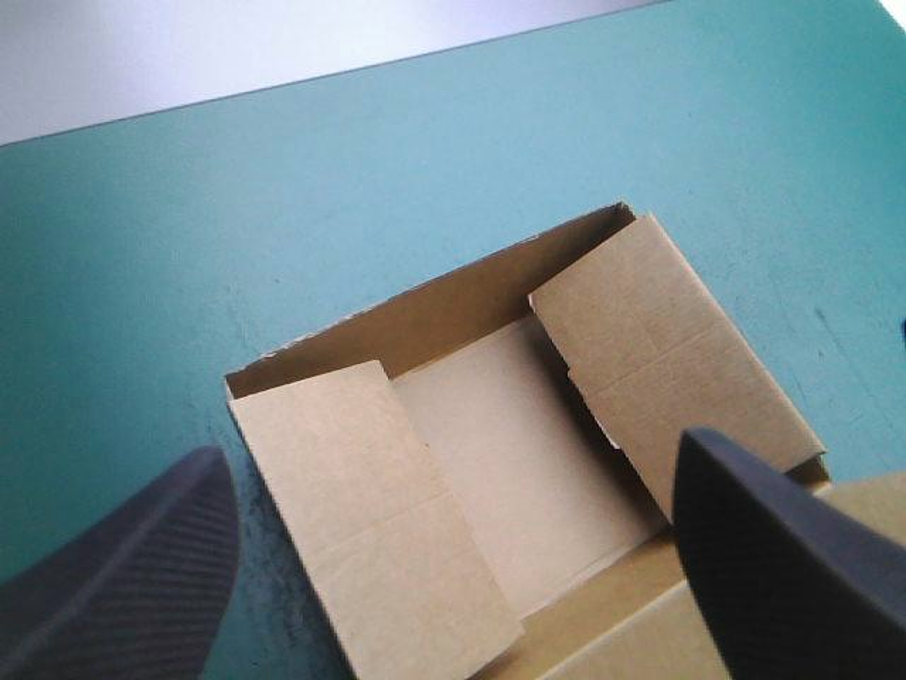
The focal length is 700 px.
Laterally, the box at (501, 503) lies away from the gripper tips by 4 centimeters to the right.
To be level with the box, the gripper must still advance 29 centimeters.
To face the box head-on, the arm should shift in its camera frame down.
